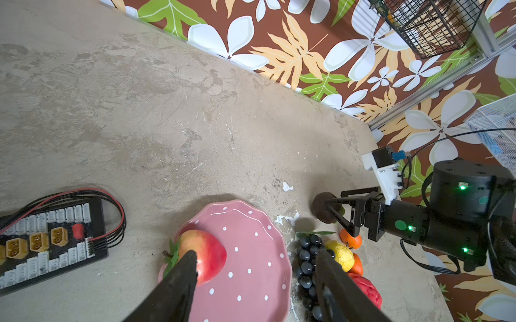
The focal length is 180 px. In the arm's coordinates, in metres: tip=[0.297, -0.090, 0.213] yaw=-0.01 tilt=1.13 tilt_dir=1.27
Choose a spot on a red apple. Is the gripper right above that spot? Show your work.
Red apple: pixel (197, 240)
Where the gripper would land: (180, 276)
Offset right in the image ≈ 0.001 m
Offset up in the image ≈ 0.031 m
Image right, in the arm's axes = (cos(yaw), sin(yaw)) = (cos(-0.01), sin(-0.01)) = (1.000, -0.010)
Image up, in the arm's axes = (-sin(yaw), cos(yaw)) = (0.010, 1.000)
Move = offset right × image right + offset up × image up = 0.001 × (1.000, -0.010) + 0.031 × (0.010, 1.000) = (0.001, 0.031) m
New position = tip + move = (0.297, -0.090) + (0.001, 0.031) = (0.298, -0.059) m
Distance to move = √(0.001² + 0.031²) = 0.031 m
Lined up (within 0.02 m)? 0.031 ≥ 0.02, so no
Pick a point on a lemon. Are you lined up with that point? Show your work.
Lemon: pixel (344, 258)
Where the gripper would land: (180, 276)
Offset right in the image ≈ 0.277 m
Offset up in the image ≈ 0.028 m
Image right, in the arm's axes = (cos(yaw), sin(yaw)) = (cos(-0.01), sin(-0.01)) = (1.000, -0.010)
Image up, in the arm's axes = (-sin(yaw), cos(yaw)) = (0.010, 1.000)
Move = offset right × image right + offset up × image up = 0.277 × (1.000, -0.010) + 0.028 × (0.010, 1.000) = (0.277, 0.025) m
New position = tip + move = (0.297, -0.090) + (0.277, 0.025) = (0.574, -0.065) m
Distance to move = √(0.277² + 0.025²) = 0.278 m
Lined up (within 0.02 m)? 0.278 ≥ 0.02, so no
